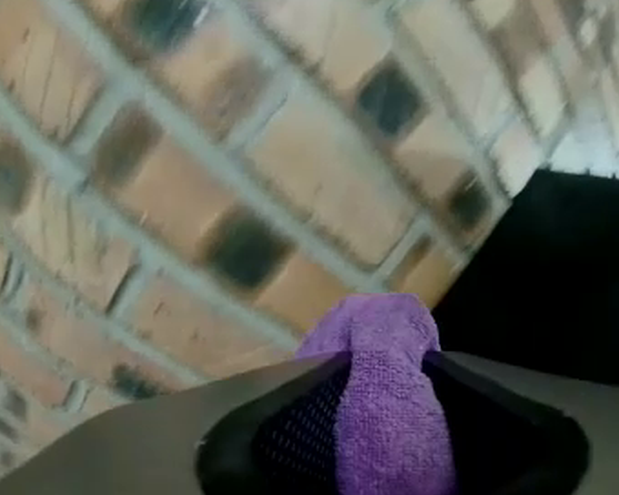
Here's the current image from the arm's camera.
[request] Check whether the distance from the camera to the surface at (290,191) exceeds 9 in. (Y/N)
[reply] N
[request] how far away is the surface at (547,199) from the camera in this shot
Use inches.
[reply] About 5.3 in
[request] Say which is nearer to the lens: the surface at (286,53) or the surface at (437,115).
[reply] The surface at (286,53)
